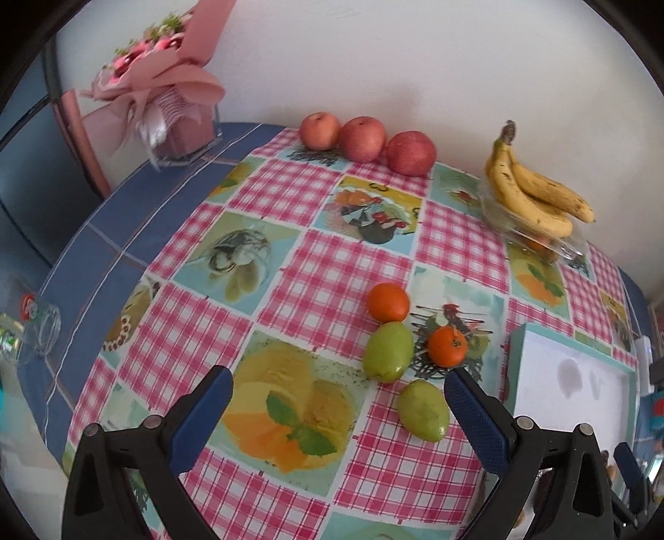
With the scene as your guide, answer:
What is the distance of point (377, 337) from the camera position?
196mm

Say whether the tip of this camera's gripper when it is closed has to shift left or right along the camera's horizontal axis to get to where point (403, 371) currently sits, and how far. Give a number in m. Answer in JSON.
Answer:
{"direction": "right", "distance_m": 0.052}

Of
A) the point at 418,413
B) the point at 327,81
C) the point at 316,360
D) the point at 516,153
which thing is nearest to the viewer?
the point at 418,413

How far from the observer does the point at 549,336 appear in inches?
7.99

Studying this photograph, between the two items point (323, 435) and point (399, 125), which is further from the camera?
point (399, 125)

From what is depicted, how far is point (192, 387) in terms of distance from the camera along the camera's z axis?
193 mm

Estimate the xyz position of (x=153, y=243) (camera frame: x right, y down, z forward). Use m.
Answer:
(-0.246, -0.066, 0.275)

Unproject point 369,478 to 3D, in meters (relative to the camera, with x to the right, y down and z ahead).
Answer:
(0.027, 0.150, 0.165)

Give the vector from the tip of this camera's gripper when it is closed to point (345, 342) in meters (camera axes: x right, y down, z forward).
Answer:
(0.008, 0.010, 0.093)

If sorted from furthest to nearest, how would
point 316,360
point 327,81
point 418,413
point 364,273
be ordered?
point 327,81 > point 364,273 > point 316,360 > point 418,413

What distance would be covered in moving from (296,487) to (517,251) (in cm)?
38.1

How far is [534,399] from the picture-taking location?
0.189 meters

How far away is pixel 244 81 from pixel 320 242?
432mm

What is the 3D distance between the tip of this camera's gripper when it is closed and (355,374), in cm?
8.9

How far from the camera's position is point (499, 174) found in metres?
0.244

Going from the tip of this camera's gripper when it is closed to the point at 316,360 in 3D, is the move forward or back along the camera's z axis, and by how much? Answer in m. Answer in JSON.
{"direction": "forward", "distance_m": 0.084}

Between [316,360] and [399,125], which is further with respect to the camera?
[399,125]

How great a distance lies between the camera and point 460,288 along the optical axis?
25.2 cm

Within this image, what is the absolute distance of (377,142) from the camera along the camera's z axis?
33.2 cm

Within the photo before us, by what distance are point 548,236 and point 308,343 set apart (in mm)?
329

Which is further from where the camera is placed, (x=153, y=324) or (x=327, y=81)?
(x=327, y=81)

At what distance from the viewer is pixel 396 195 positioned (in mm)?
323

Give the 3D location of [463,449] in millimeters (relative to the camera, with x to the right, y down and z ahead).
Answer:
(113, 139, 174)

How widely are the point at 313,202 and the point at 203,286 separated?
0.166 metres

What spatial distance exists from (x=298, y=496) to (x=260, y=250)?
244mm

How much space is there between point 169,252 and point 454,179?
0.442 meters

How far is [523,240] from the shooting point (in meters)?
0.290
